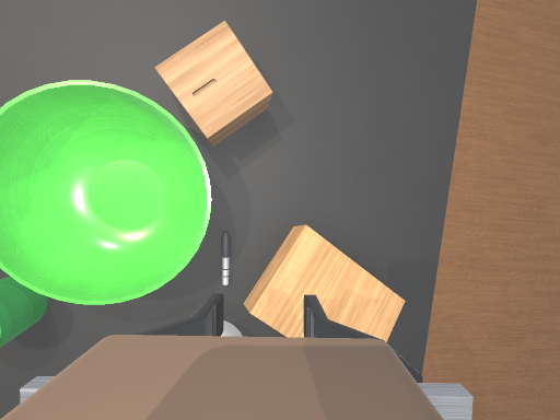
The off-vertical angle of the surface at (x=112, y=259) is 47 degrees.
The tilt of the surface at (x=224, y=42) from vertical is 90 degrees.
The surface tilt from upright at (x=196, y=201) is 40 degrees.
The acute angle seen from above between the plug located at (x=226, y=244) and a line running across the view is 88 degrees.
